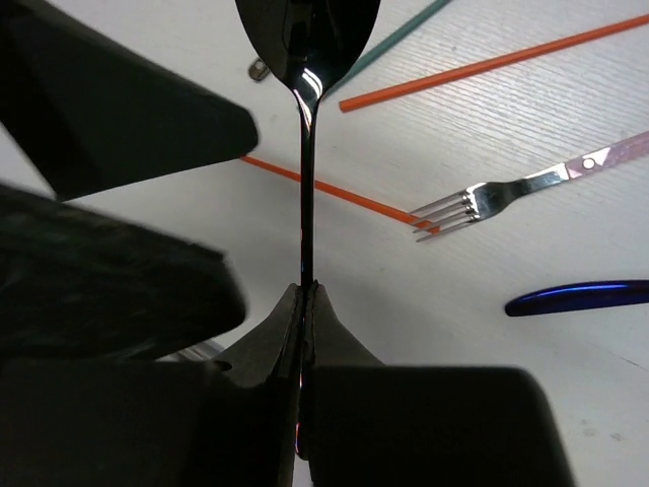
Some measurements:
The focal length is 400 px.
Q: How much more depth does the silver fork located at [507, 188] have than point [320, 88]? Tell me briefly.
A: 14.1 centimetres, approximately.
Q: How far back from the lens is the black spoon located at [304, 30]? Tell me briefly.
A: Maybe 10.7 centimetres.
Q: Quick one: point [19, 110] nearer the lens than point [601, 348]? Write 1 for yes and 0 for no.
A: 1
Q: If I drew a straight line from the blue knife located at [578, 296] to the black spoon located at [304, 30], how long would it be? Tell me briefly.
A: ~24.1 centimetres
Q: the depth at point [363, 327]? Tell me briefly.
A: Estimated at 31.1 centimetres.
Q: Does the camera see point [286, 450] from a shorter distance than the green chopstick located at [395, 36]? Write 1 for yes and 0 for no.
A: 1
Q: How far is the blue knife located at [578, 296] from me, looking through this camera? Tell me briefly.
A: About 25.3 centimetres.
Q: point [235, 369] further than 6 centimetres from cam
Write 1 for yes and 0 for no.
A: 1
